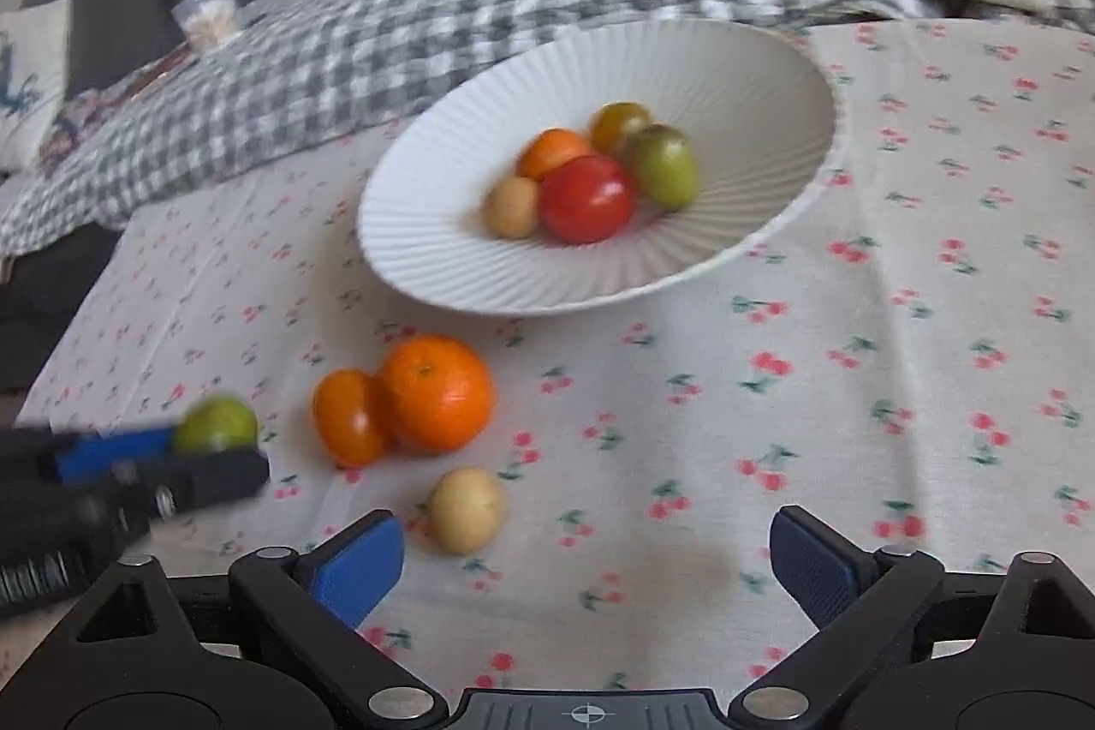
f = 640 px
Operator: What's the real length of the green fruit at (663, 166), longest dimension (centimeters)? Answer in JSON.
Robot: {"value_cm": 3.6}
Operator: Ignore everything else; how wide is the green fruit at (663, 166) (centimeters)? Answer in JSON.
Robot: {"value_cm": 2.5}
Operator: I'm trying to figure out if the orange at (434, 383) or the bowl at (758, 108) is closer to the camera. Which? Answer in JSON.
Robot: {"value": "orange"}
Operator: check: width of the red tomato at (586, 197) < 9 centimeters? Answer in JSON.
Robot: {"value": true}
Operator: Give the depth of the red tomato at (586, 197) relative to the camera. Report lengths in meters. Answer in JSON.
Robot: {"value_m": 0.249}
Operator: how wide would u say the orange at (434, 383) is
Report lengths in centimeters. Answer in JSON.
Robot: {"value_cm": 3.8}
